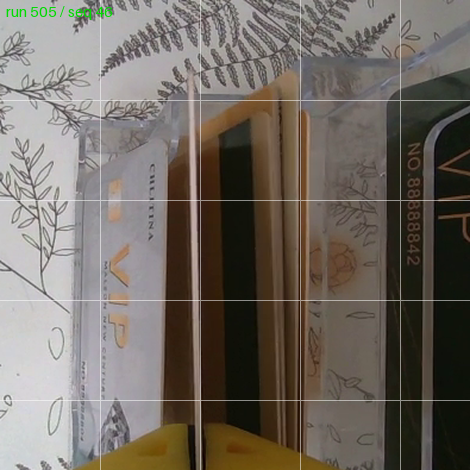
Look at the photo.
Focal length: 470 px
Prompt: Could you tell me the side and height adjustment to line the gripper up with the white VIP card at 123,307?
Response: Move 1.8 cm left and 1.3 cm up to align with the white VIP card at 123,307.

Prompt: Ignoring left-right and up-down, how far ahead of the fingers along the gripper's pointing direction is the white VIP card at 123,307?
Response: 3.4 cm.

